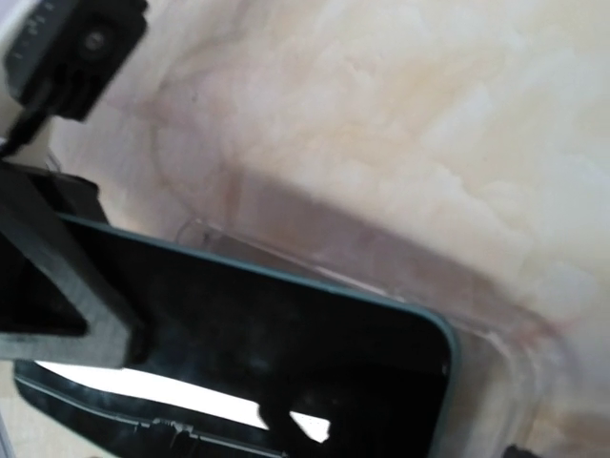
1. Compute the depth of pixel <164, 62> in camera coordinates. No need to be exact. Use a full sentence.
The distance between the lens and pixel <164, 62> is 28 cm.
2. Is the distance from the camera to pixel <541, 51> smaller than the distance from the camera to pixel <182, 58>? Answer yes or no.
yes
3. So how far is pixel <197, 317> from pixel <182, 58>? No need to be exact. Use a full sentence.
The straight-line distance between pixel <197, 317> and pixel <182, 58> is 19 cm.
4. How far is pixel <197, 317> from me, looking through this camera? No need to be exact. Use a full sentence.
From the viewpoint of this photo, pixel <197, 317> is 13 cm away.
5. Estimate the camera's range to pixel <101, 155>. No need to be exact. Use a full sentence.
The estimated depth of pixel <101, 155> from the camera is 32 cm.
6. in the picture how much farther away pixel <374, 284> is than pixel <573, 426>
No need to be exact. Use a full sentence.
The depth of pixel <374, 284> minus the depth of pixel <573, 426> comes out to 5 cm.
